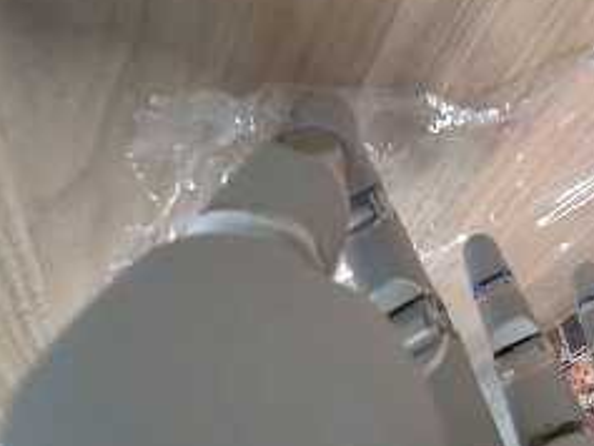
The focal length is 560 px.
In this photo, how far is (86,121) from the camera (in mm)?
147

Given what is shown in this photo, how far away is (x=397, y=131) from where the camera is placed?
0.191m

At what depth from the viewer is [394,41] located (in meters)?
0.156

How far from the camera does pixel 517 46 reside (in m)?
0.175

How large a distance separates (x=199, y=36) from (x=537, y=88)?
0.404 ft

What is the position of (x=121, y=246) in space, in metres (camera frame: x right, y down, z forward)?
(-0.048, 0.008, 0.191)

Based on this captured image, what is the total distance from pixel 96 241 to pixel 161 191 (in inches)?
0.95

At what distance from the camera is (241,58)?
144 mm

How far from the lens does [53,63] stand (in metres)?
0.132

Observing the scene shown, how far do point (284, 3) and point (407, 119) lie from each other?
0.064 m

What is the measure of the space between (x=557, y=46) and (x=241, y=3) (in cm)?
11.0

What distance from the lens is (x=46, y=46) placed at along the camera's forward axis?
0.422 ft

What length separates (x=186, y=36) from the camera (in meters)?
0.135

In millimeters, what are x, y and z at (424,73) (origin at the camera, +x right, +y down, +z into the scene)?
(39, -41, 170)

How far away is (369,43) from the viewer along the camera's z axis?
0.504 ft

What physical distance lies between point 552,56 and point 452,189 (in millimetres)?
73

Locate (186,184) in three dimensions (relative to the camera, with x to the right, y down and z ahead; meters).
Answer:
(-0.027, -0.009, 0.176)
